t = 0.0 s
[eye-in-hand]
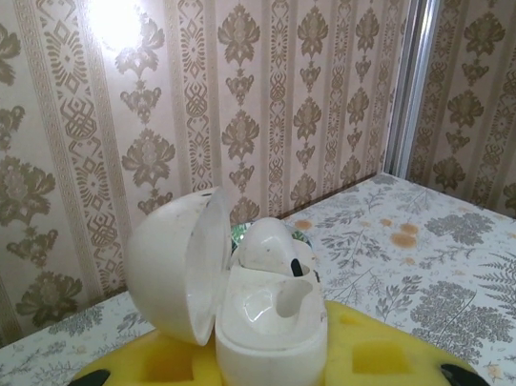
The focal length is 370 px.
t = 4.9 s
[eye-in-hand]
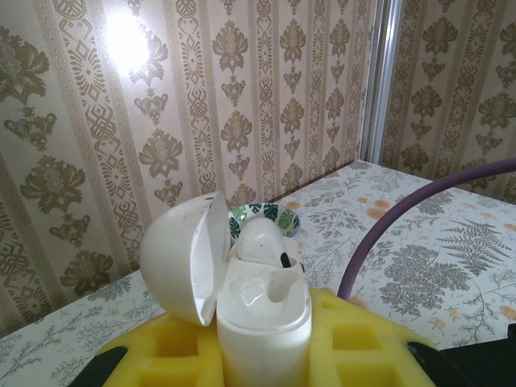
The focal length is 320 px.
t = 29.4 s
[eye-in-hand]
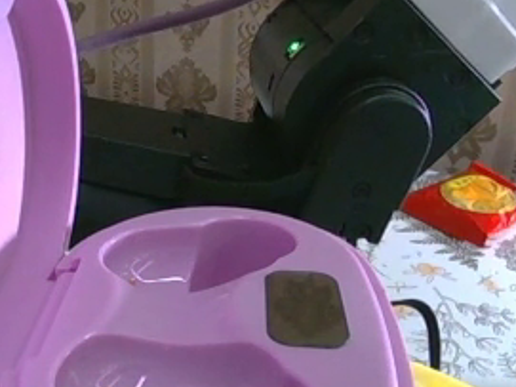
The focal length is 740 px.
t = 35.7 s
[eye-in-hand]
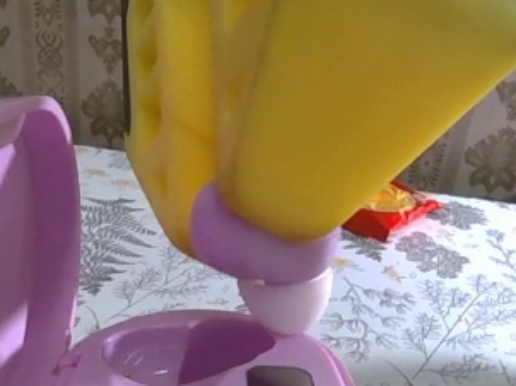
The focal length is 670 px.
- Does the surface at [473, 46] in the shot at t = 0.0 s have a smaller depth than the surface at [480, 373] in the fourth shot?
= Nope
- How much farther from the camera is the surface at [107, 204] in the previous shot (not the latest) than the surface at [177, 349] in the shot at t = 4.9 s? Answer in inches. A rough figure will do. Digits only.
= 7
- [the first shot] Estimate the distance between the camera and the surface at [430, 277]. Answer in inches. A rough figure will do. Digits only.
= 20
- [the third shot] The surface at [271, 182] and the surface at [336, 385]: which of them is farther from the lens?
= surface at [271, 182]
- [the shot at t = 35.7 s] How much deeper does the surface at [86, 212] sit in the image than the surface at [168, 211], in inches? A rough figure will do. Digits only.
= 19
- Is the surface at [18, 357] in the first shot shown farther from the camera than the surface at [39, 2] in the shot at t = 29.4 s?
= Yep
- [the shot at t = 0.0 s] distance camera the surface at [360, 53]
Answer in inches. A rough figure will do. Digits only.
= 26
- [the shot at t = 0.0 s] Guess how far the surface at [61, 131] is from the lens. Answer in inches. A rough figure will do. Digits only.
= 15
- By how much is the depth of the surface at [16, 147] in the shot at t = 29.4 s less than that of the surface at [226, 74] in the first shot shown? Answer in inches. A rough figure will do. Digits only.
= 15
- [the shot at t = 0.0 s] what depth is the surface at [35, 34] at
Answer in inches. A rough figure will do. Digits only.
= 13
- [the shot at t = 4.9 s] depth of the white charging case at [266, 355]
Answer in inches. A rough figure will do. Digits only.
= 2
